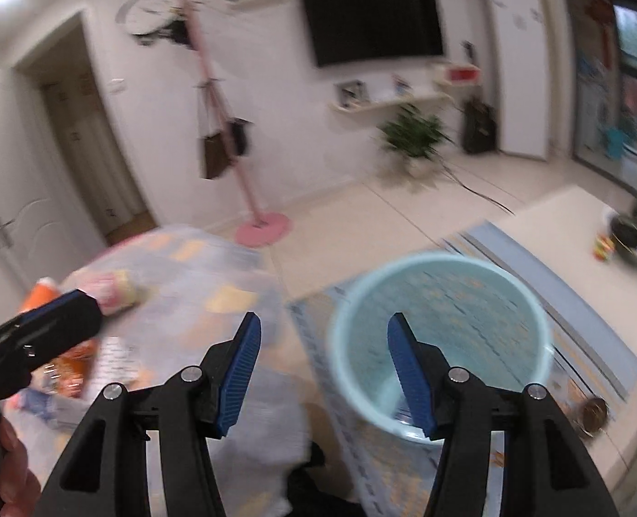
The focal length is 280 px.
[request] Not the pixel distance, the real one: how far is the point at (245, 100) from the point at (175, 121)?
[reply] Close to 0.47 meters.
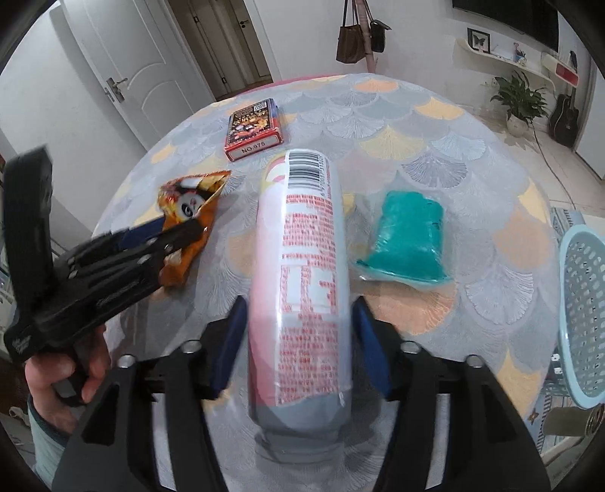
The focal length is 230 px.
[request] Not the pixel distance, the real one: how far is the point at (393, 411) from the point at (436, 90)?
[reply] Close to 1.95 meters.
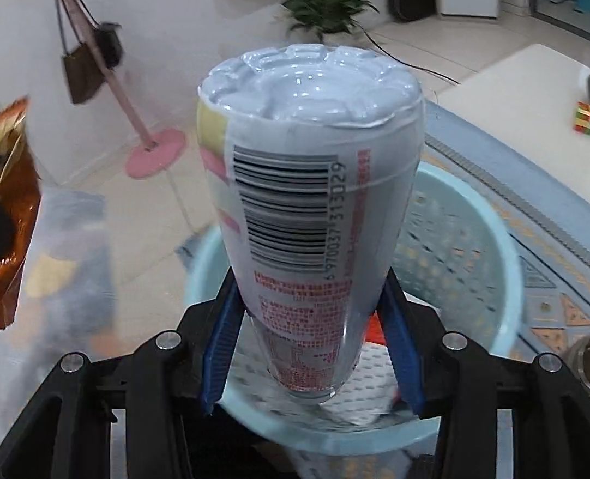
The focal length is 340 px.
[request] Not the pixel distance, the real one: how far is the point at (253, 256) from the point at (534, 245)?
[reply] Close to 0.56 meters.
